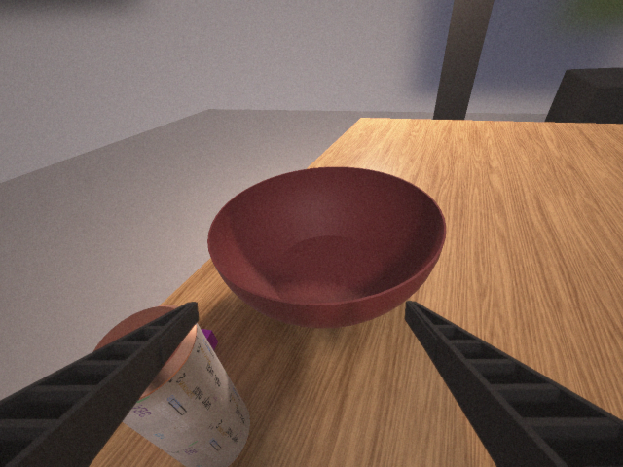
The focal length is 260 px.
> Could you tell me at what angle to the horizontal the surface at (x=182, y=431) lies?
90°
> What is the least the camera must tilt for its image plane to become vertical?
37°
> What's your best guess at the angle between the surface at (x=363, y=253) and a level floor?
0°
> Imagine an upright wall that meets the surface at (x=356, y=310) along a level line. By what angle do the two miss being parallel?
6°
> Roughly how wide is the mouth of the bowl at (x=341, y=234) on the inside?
9.5 inches
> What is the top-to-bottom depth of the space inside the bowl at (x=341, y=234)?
3.4 inches
